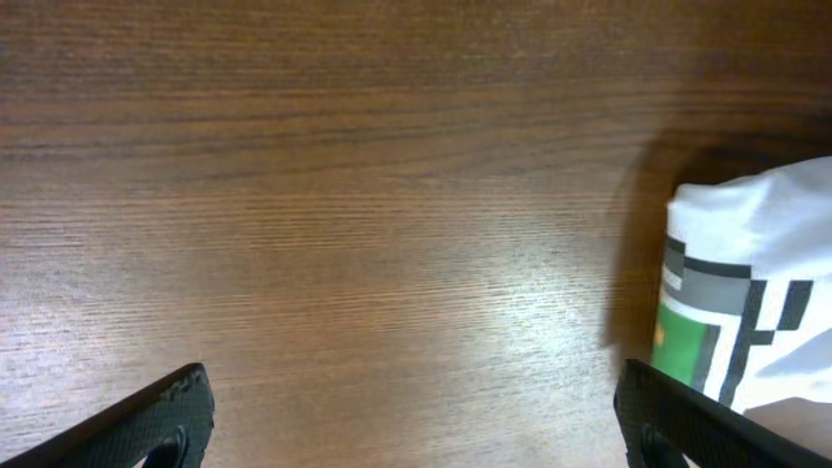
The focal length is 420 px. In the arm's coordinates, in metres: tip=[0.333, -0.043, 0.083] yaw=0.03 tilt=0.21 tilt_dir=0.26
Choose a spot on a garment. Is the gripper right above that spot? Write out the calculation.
Garment: at (744, 324)
Where the gripper would land: (370, 226)
Error right in the image ≈ 0.174 m
Error up in the image ≈ -0.049 m
Image right, in the arm's axes = (cos(yaw), sin(yaw)) = (cos(0.03), sin(0.03)) = (1.000, 0.030)
Image up, in the arm's axes = (-sin(yaw), cos(yaw)) = (-0.030, 1.000)
Move = error right × image right + error up × image up = 0.174 × (1.000, 0.030) + (-0.049) × (-0.030, 1.000) = (0.175, -0.044) m
Target = tip + move = (0.333, -0.043) + (0.175, -0.044) = (0.508, -0.087) m
Length of the move = √(0.175² + (-0.044)²) = 0.180 m
Lined up (within 0.02 m)? 0.180 ≥ 0.02, so no
